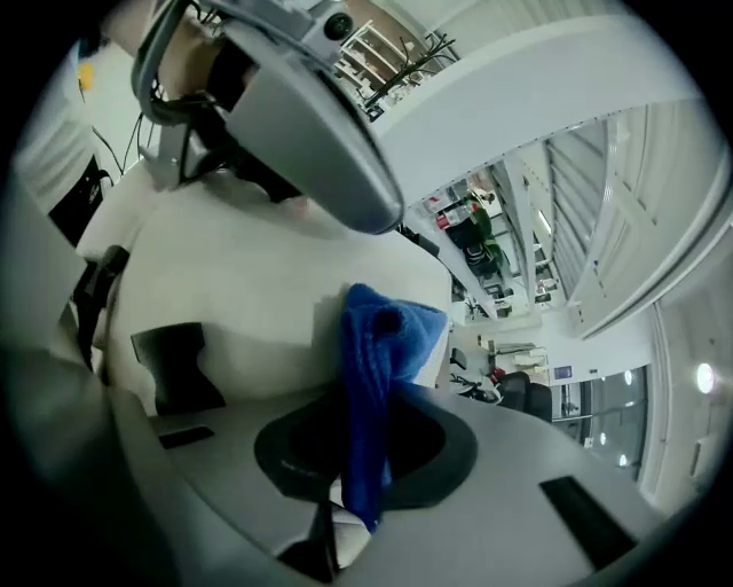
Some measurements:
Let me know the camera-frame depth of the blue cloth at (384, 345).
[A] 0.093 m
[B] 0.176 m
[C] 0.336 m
[A] 0.093 m
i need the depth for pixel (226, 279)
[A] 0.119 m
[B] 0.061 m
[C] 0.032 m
[B] 0.061 m
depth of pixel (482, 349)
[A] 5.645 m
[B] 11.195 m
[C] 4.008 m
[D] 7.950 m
[C] 4.008 m
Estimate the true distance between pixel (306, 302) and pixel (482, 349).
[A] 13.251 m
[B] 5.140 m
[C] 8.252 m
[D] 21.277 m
[B] 5.140 m
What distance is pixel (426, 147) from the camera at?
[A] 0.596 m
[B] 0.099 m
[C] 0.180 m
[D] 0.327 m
[D] 0.327 m
